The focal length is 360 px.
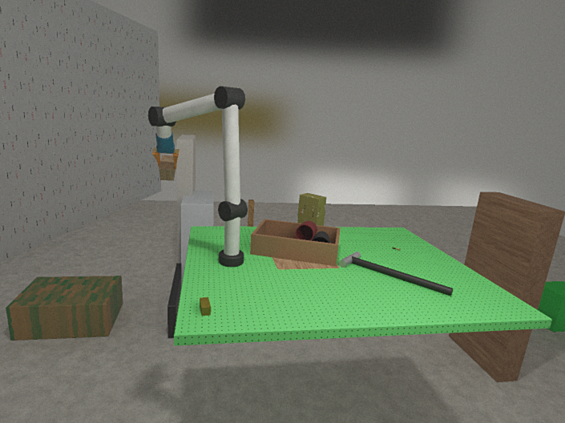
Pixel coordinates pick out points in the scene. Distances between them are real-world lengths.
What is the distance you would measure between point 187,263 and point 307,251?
0.400 m

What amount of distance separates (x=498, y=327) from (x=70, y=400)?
189.0 centimetres

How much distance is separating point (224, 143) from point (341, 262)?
21.36 inches

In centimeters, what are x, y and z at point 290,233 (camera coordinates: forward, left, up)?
(143.1, -3.1, -8.7)

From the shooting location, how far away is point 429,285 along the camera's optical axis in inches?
43.26

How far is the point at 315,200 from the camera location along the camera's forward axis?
142.5 cm

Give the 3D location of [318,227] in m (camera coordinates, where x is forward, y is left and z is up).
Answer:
(1.404, -0.138, -0.060)

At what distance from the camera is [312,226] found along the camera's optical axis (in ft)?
4.273

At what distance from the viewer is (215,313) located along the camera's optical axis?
2.929 ft

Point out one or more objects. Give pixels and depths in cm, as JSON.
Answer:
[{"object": "hammer", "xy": [395, 274], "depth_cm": 116.0}, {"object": "block", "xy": [167, 168], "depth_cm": 132.3}, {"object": "mug", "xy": [306, 231], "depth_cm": 138.5}]

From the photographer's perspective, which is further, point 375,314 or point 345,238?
point 345,238

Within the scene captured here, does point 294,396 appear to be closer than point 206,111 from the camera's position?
No

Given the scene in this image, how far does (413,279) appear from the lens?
112.6 cm

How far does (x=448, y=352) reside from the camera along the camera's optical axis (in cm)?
237.4

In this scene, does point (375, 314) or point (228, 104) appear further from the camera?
point (228, 104)

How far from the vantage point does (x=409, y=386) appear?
2.045 meters

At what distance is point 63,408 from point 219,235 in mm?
1190

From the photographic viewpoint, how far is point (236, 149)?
109.7cm
